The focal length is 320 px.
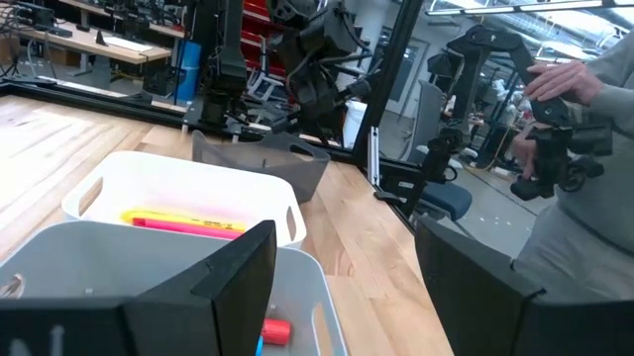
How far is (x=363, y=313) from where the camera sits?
34.1cm

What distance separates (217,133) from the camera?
2.308 ft

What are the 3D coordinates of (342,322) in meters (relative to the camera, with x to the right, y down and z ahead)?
(0.023, 0.142, 0.321)

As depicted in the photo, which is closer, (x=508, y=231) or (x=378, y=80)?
(x=378, y=80)

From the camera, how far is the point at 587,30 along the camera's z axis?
12.785 ft

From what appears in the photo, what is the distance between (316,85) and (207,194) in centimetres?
23.9

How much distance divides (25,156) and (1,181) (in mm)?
75

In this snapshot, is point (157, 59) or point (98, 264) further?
point (157, 59)

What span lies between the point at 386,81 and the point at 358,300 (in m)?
0.54

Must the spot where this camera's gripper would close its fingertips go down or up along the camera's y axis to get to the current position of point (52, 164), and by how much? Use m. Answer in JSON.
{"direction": "up", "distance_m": 0.041}

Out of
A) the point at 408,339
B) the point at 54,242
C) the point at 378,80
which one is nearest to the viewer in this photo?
the point at 54,242

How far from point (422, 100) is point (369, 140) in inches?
50.99

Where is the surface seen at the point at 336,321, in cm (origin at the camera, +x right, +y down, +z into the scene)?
(1.1, 9.4, 21.2)

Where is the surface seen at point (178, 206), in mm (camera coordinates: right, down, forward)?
(-171, 30, 388)

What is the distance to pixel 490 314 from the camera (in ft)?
0.22

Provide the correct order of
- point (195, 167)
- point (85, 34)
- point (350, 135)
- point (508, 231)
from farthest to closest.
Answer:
point (508, 231) → point (85, 34) → point (350, 135) → point (195, 167)

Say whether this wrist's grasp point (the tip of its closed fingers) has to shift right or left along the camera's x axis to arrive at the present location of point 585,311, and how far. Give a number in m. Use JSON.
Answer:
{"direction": "right", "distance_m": 0.029}

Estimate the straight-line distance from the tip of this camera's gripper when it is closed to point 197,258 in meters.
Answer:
0.20

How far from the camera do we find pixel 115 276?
0.26 m

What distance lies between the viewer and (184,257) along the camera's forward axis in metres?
0.27

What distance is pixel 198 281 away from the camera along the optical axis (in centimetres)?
6.4

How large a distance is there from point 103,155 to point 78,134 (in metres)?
0.09

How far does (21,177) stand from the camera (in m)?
0.38

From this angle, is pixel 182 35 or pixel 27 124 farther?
pixel 182 35

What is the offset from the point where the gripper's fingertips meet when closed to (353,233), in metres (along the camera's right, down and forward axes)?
(0.042, 0.063, 0.388)

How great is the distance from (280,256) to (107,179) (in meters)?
0.20

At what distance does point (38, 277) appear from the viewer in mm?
210
